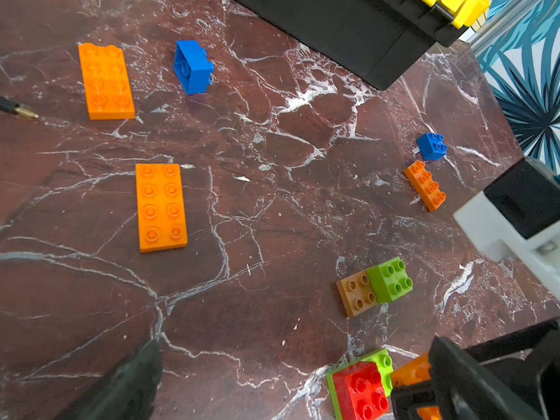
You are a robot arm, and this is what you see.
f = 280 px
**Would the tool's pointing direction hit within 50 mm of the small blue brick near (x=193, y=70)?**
No

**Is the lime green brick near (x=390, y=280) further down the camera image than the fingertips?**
No.

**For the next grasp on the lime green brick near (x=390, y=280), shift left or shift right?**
Horizontally, the lime green brick near (x=390, y=280) is offset from the gripper to the right.

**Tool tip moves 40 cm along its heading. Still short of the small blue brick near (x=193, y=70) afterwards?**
No

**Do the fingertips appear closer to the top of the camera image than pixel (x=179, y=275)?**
No.

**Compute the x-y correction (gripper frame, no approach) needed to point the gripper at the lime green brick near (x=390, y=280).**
The sideways and vertical offset from the gripper's axis to the lime green brick near (x=390, y=280) is 3.6 in right and 3.9 in down.

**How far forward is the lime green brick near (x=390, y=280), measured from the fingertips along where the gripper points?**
For the fingertips to be even with the lime green brick near (x=390, y=280), the arm must advance 5.3 in.

